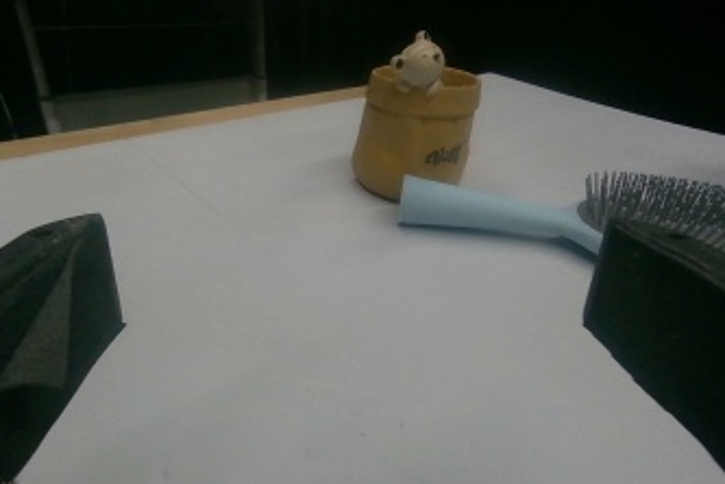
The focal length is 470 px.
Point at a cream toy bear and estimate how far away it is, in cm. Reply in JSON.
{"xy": [416, 64], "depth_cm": 39.2}
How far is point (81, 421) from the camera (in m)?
0.216
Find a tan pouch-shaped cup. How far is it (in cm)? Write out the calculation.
Position in the image: (416, 125)
Opposite edges: (362, 121), (468, 143)
Size in pixels = √((468 - 362)² + (143 - 121)²) = 108 px
Physical size ≈ 10.1 cm
Depth = focal length · physical size / size in pixels = 470 · 10.1 / 108 = 44.0 cm
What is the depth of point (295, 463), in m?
0.225
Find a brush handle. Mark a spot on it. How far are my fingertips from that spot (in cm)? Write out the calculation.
Where the fingertips would meet: at (349, 241), depth ≈ 10.8 cm
Brush handle: at (438, 203), depth ≈ 39.6 cm
Forward = object depth - fingertip depth = 39.6 - 10.8 = 28.8 cm
Right of the fingertips ≈ 8.7 cm
Down from the fingertips ≈ -4.4 cm
Straight-line distance = √(forward² + right² + down²) = √(28.8² + 8.7² + (-4.4)²) = 30.4 cm
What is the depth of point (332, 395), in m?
0.260
